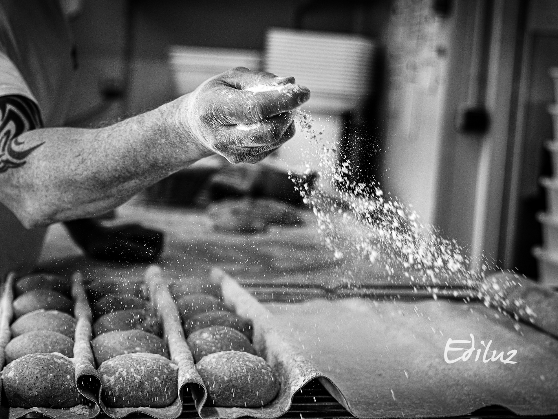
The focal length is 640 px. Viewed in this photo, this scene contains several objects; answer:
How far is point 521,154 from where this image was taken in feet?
10.5

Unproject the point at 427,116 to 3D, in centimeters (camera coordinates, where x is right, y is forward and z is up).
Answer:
(82, 354, 51)

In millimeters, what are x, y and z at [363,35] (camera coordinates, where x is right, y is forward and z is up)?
(616, 4675, 1263)

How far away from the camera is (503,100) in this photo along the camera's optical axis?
10.5 feet

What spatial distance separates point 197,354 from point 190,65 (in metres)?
3.07

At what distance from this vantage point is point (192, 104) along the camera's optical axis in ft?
3.30

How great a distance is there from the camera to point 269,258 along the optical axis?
7.09 feet

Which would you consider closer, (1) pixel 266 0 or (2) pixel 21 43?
(2) pixel 21 43

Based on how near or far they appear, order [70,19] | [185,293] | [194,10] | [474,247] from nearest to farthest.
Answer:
[185,293] → [70,19] → [474,247] → [194,10]

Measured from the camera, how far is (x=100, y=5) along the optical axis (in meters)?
4.42

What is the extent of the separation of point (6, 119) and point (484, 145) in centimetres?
262

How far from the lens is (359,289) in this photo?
5.79ft

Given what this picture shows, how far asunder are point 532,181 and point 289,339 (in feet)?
7.93

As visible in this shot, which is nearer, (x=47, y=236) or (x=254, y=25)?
(x=47, y=236)

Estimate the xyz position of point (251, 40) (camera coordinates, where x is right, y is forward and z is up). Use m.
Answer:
(-0.20, 4.66, 1.23)

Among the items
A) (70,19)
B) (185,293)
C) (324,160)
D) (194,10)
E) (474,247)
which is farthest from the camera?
(194,10)

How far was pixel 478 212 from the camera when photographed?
3.34 meters

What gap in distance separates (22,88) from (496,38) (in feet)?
8.52

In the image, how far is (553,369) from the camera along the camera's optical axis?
1299 mm

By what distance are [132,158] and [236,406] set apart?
452 mm

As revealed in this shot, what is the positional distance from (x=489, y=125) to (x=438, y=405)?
2420mm

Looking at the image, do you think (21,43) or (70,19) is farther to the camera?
(70,19)

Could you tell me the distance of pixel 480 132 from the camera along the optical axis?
330cm
